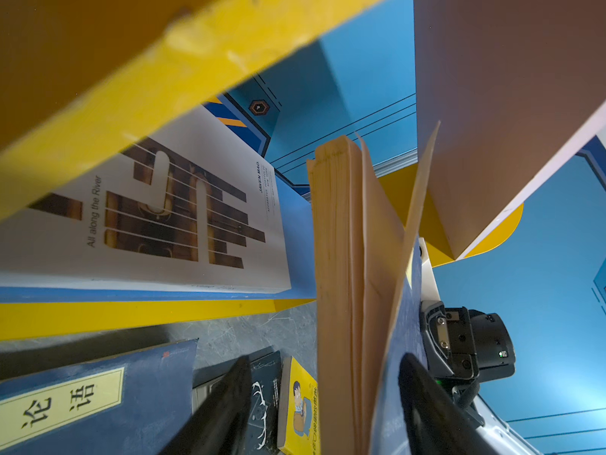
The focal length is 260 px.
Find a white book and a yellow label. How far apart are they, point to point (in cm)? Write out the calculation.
White book: at (168, 220), depth ≈ 18.7 cm
Yellow label: at (27, 424), depth ≈ 18.9 cm
Gap across the image ≈ 17.8 cm
Depth gap = 18.9 − 18.7 = 0.2 cm
Total distance = √(gap across the image² + depth gap²) = √(17.8² + 0.2²) = 17.8 cm
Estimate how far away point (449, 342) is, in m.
0.262
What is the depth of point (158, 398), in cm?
27.8
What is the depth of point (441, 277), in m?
0.809
